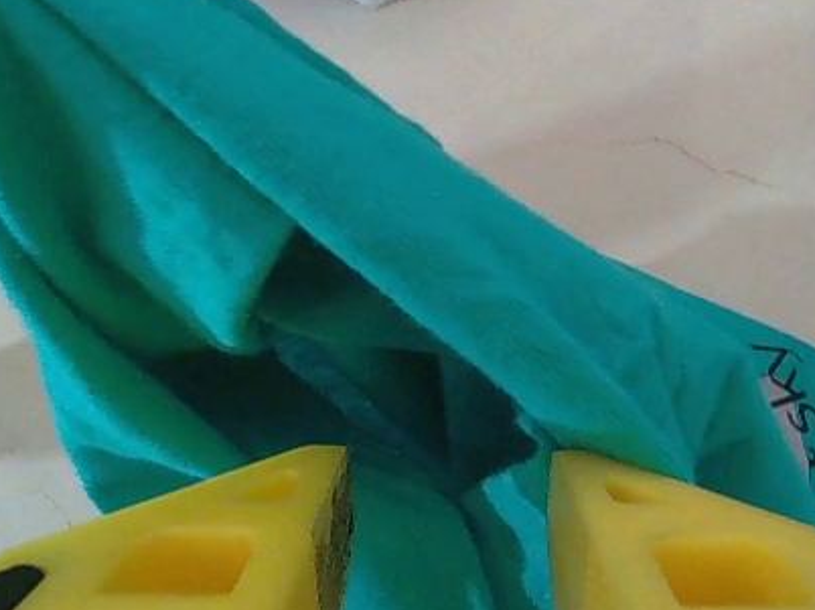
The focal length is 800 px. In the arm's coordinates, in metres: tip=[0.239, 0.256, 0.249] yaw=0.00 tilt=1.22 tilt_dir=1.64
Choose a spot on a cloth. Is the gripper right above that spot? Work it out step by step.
Cloth: pixel (252, 270)
Where the gripper would land: below the picture
Gap right in the picture ≈ -0.016 m
Gap up in the picture ≈ 0.012 m
Picture right, in the arm's axes = (cos(yaw), sin(yaw)) = (cos(0.00), sin(0.00)) = (1.000, 0.000)
Picture up, in the arm's axes = (-sin(yaw), cos(yaw)) = (0.000, 1.000)
Move = gap right × picture right + gap up × picture up = -0.016 × (1.000, 0.000) + 0.012 × (0.000, 1.000) = (-0.016, 0.012) m
Goal = tip + move = (0.239, 0.256) + (-0.016, 0.012) = (0.223, 0.268) m
Distance to move = √((-0.016)² + 0.012²) = 0.02000 m
Lined up (within 0.02 m)? 0.02000 ≥ 0.02, so no
